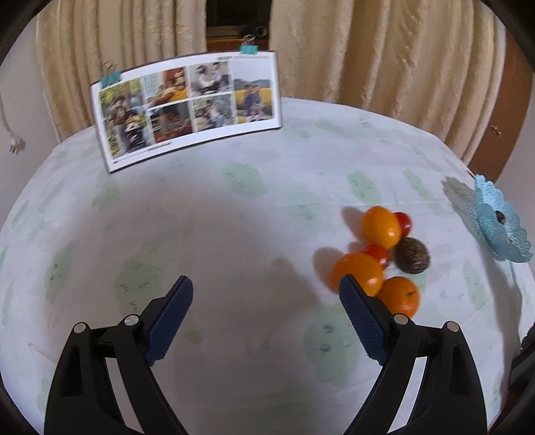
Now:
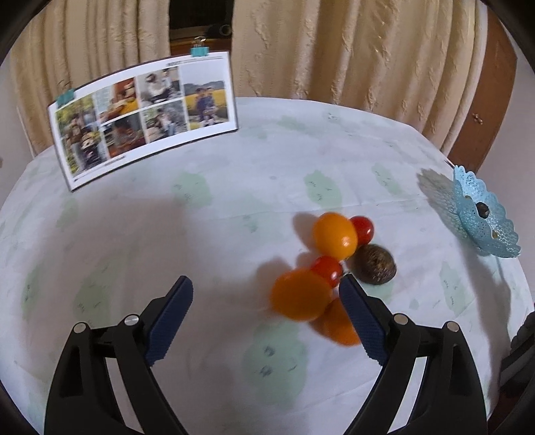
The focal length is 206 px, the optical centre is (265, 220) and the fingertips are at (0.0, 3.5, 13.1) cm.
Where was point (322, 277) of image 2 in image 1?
[375, 261]
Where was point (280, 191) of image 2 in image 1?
[328, 186]
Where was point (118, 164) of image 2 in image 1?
[163, 149]
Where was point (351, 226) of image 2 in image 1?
[395, 219]
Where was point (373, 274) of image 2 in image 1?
[412, 262]
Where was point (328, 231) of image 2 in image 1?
[376, 222]
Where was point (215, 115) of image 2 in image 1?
[261, 112]
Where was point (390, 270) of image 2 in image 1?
[426, 260]
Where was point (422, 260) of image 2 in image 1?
[448, 257]
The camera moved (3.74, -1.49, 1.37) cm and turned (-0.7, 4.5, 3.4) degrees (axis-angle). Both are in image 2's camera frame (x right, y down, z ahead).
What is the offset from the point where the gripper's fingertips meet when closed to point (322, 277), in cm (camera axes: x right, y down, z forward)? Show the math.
Match in image 1: (375, 261)
Lens distortion: too large to triangulate
Depth by eye ≈ 14.5 cm
Right of the camera ≈ 4.3 cm
Down from the camera ≈ 4.2 cm
From the fingertips = (right, down, depth) − fingertips = (4.3, 4.2, 14.5) − (0.0, 3.5, 13.1) = (4.3, 0.7, 1.4) cm
Would the fingertips close on that exact spot? maybe
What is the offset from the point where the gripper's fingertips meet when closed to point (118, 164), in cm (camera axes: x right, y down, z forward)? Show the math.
Match in image 1: (163, 149)
Lens distortion: too large to triangulate
Depth by eye ≈ 23.5 cm
Right of the camera ≈ -21.3 cm
Down from the camera ≈ -8.2 cm
From the fingertips = (right, down, depth) − fingertips = (-21.3, -8.2, 23.5) − (0.0, 3.5, 13.1) = (-21.3, -11.7, 10.4) cm
Would the fingertips close on that exact spot? no
